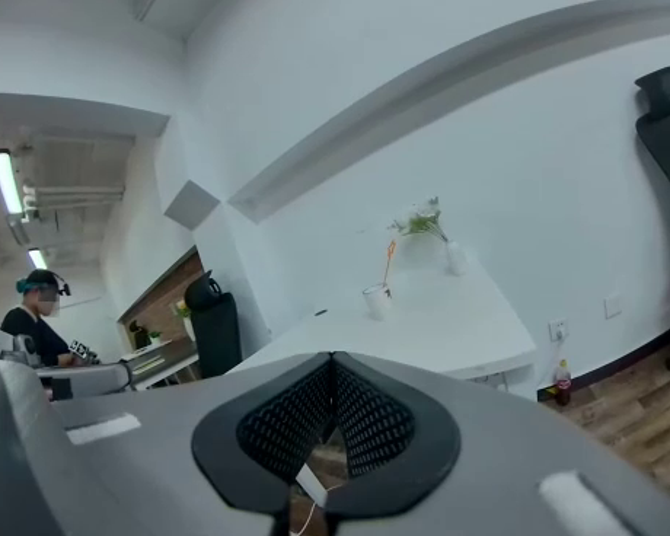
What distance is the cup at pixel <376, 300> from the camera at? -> 62.7 cm.
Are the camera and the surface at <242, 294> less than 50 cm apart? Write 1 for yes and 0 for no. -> 0
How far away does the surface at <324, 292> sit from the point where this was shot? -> 112.6 cm.
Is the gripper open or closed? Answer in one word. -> Open
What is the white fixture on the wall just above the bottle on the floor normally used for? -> Plugging in electrical devices
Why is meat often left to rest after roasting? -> To keep its juices in
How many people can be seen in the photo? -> One person
